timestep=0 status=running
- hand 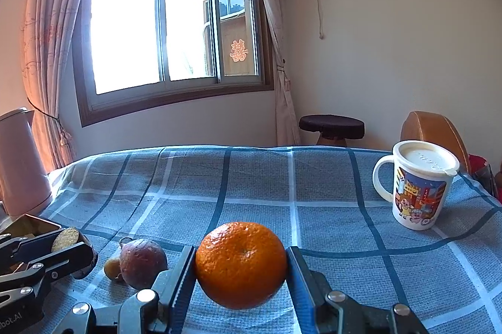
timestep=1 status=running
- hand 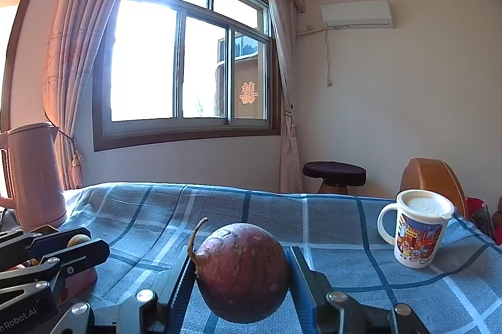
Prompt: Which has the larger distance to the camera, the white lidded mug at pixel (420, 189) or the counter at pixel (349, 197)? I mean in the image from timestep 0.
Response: The counter.

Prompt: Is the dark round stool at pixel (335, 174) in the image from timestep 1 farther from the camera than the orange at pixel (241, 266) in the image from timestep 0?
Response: Yes.

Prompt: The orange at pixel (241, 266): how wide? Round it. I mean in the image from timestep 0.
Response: 4 centimeters.

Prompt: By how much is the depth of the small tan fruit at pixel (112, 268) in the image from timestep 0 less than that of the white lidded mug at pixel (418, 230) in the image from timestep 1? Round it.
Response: 4 centimeters.

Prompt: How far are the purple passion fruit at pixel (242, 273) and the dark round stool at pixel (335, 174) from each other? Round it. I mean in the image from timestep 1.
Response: 194 centimeters.

